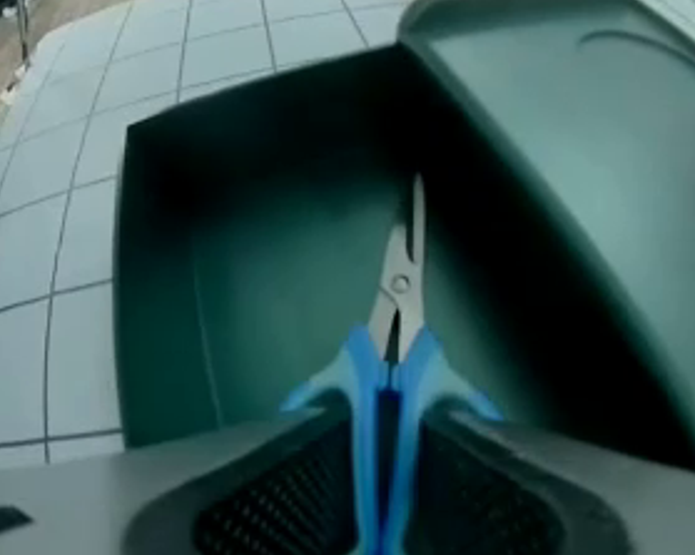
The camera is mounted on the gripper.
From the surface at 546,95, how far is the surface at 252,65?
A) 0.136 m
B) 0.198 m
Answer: B) 0.198 m
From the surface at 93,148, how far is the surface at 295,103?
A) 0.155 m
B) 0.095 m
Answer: A) 0.155 m
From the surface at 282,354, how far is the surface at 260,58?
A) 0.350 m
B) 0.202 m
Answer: B) 0.202 m
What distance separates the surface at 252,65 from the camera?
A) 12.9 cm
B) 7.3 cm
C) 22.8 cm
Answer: C) 22.8 cm
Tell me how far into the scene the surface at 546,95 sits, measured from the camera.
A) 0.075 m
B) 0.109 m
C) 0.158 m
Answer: B) 0.109 m
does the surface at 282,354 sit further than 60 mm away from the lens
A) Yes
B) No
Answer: A) Yes
